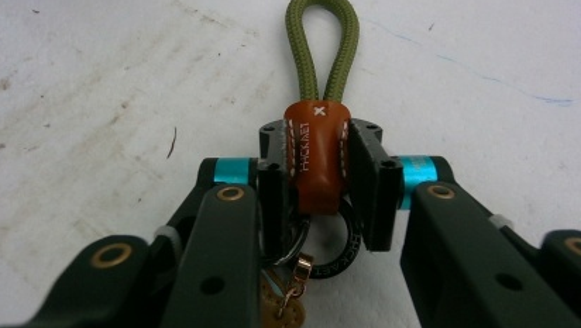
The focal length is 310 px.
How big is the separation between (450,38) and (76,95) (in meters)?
0.160

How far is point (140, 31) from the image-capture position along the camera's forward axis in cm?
13.9

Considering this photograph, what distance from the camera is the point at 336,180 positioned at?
8.8 cm

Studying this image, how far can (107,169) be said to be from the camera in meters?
0.112

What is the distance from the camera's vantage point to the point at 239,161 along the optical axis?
8.5 cm

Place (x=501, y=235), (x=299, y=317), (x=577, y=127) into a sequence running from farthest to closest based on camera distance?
1. (x=577, y=127)
2. (x=299, y=317)
3. (x=501, y=235)

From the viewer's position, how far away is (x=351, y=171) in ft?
0.292

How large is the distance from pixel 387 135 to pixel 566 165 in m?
0.063

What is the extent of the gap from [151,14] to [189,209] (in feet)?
0.373

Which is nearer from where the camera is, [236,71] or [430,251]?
[430,251]

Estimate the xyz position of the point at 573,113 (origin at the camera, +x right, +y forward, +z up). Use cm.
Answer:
(10.8, 11.6, 1.9)

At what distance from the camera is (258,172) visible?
0.237 feet

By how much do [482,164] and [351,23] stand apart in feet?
0.251

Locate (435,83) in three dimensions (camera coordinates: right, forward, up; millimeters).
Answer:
(59, 123, 33)

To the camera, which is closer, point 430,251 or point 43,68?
point 430,251

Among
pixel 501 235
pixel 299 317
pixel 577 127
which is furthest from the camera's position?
pixel 577 127

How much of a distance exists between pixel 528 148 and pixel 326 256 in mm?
85

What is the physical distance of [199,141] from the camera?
115 mm

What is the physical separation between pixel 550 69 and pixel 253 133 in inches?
4.89

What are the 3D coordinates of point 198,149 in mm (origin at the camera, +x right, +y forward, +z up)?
(-34, 114, 5)

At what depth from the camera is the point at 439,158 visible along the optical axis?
82mm

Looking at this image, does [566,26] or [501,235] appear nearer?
[501,235]

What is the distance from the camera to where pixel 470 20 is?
136mm
